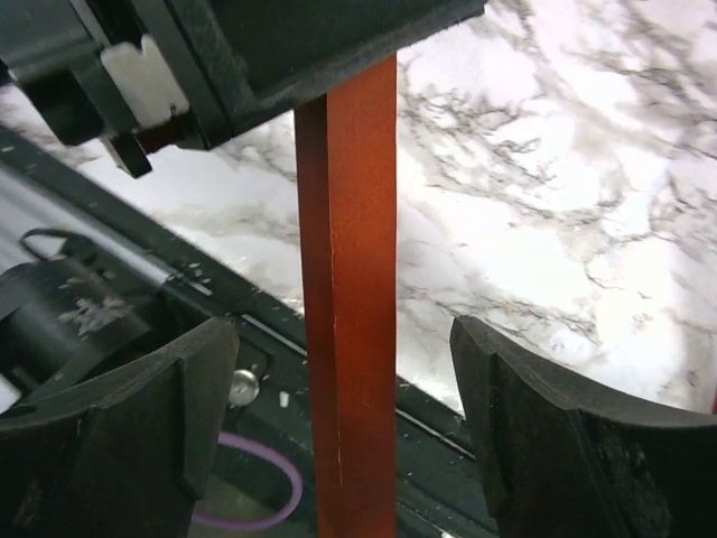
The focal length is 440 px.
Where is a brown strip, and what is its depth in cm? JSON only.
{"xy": [344, 128], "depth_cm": 10.6}
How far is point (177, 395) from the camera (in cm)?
10.7
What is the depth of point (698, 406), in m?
0.343
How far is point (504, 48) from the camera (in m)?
0.343
